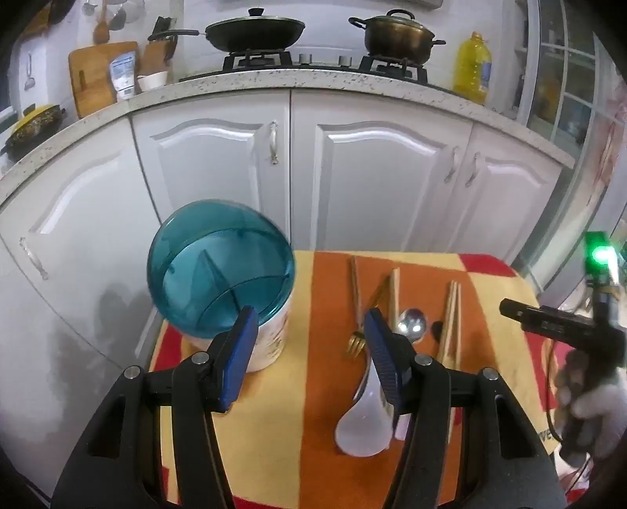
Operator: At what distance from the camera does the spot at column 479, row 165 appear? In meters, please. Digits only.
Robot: 0.501
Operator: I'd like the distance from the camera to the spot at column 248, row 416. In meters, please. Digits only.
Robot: 0.199
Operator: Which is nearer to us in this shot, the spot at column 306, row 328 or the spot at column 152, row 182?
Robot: spot at column 306, row 328
